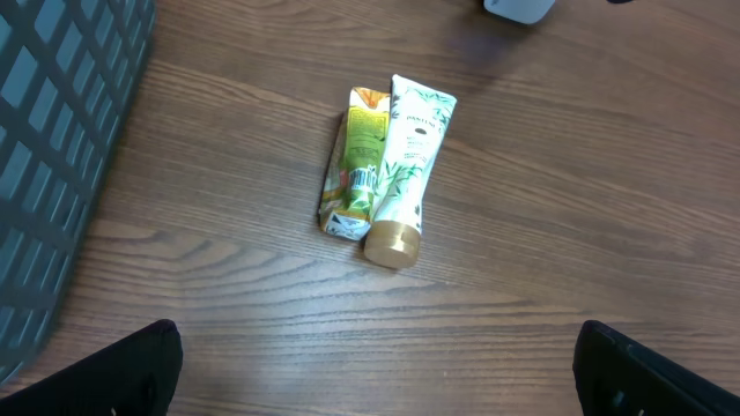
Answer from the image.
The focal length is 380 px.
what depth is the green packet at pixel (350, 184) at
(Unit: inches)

12.2 inches

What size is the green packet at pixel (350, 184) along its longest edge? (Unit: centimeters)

14.0 centimeters

